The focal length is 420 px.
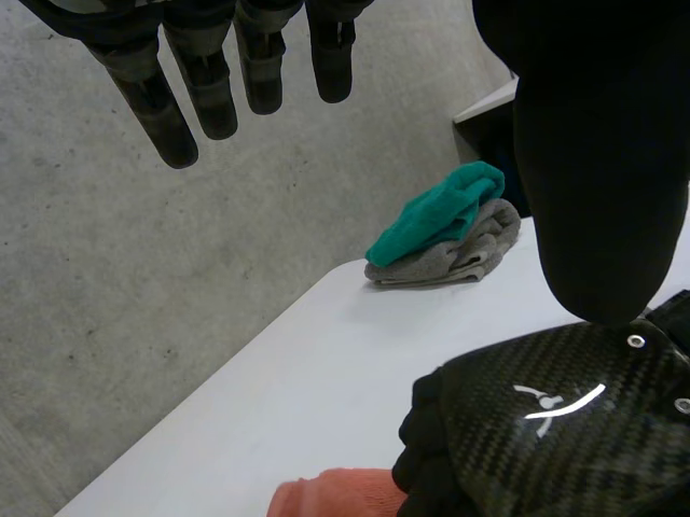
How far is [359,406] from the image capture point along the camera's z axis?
17.06 inches

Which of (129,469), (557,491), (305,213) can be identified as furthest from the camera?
(305,213)

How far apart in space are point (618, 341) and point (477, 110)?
167.7cm

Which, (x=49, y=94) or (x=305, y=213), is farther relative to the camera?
(x=305, y=213)

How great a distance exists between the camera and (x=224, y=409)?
0.566 meters

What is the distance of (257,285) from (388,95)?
82.7 centimetres

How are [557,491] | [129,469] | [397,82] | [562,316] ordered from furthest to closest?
[397,82] > [129,469] > [562,316] > [557,491]

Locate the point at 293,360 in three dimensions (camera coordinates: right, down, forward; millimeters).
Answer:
(-76, 142, 614)

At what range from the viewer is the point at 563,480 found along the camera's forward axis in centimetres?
14.3

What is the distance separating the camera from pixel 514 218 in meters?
0.635

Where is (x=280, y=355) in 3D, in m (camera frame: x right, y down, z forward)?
(-0.100, 0.144, 0.651)

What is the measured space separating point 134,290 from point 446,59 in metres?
1.602

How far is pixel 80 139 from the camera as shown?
0.617 m

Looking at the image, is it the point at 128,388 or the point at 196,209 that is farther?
the point at 196,209

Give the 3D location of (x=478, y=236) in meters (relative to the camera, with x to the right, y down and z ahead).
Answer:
(0.188, -0.037, 0.603)

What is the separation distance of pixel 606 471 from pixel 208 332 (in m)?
0.668

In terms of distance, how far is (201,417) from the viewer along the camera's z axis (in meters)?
0.579

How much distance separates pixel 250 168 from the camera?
0.856m

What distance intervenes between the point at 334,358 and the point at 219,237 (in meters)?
0.349

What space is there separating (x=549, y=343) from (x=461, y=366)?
4.0cm

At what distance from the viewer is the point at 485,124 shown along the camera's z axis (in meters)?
1.838

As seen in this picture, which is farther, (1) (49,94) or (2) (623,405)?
(1) (49,94)

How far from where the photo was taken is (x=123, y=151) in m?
0.664
